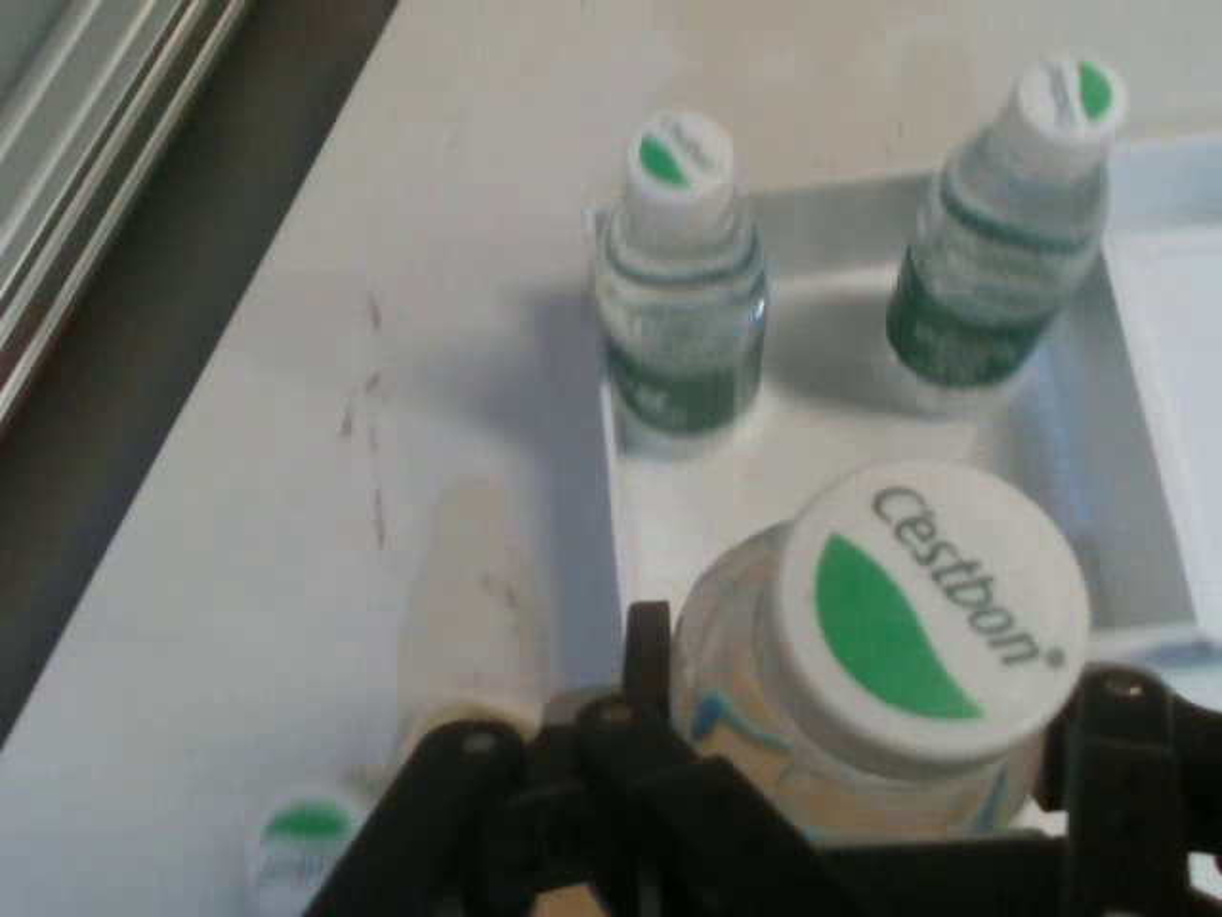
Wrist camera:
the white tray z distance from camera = 45.2 cm
